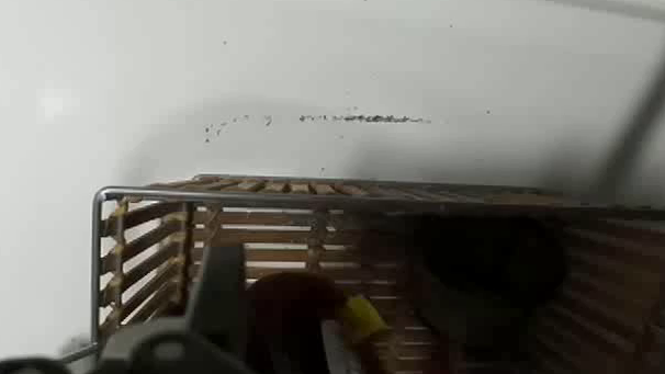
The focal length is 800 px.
Is the camera more than 0.2 m away from pixel (x=548, y=153)?

Yes

What distance is pixel (x=222, y=221) from the camera at, in m? Digits only.

0.478

Say whether pixel (x=361, y=95) is located less than 1 m from the camera that shot this.

Yes

How far away does pixel (x=370, y=366) sit from the point where this was shot, in m? Digits only.

0.476

What's the distance between pixel (x=637, y=22) and pixel (x=222, y=221), in m? Digits only.

0.279

What's the 3D distance pixel (x=397, y=41) to pixel (x=361, y=95), in m? Digits only.

0.038

What depth does the camera see pixel (x=637, y=22) at, in m? Digits only.

0.494

What's the camera's distance to pixel (x=397, y=41), in m? Digits only.

0.467

